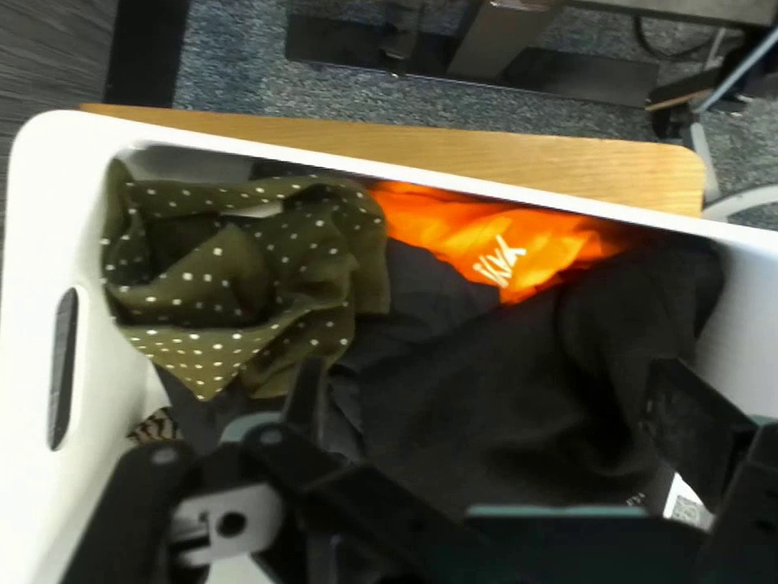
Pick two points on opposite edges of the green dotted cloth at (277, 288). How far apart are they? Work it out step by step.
Actual span ~ 16.3 cm
Edge pixels: (104, 276), (388, 296)
Span in the image = sqrt((388 - 104)**2 + (296 - 276)**2) = 285 px
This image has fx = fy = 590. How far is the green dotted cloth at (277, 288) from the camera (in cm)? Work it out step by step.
Distance from the camera = focal length * actual span / span in the image = 590 * 16.3 / 285 = 33.7 cm
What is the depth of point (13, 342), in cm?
30.7
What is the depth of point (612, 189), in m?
0.41
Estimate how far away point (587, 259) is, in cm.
36.0
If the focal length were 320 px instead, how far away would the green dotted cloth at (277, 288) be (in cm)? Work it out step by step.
Distance from the camera = focal length * actual span / span in the image = 320 * 16.3 / 285 = 18.3 cm
